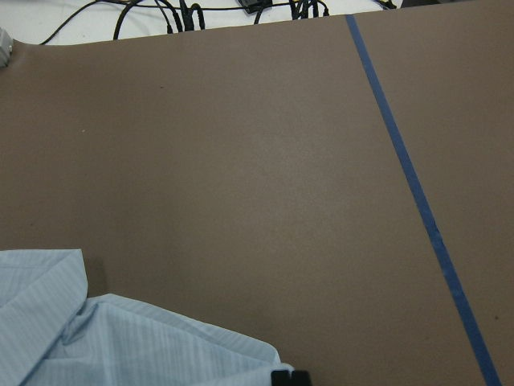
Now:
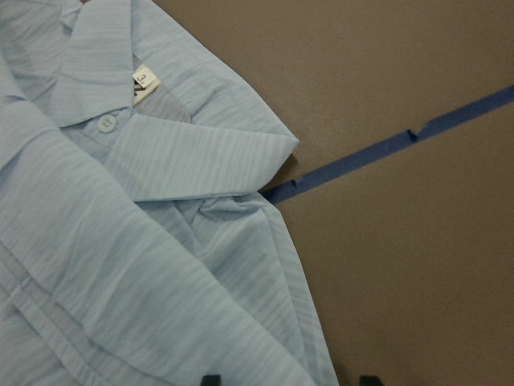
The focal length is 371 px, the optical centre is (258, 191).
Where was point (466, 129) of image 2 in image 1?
out of view
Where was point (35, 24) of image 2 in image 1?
out of view
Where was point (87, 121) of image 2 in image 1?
out of view
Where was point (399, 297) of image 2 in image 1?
out of view
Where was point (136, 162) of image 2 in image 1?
out of view
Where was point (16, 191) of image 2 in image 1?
out of view
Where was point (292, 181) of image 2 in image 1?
out of view
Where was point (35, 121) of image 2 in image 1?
out of view
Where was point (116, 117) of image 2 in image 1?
out of view
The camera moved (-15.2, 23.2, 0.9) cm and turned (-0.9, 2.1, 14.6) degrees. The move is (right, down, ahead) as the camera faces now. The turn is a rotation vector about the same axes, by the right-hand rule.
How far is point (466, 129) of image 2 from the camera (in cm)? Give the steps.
Same point in image 1: out of view, so can't triangulate
Depth: about 21.2 cm
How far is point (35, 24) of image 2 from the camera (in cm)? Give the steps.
Same point in image 1: out of view, so can't triangulate
Depth: about 29.2 cm
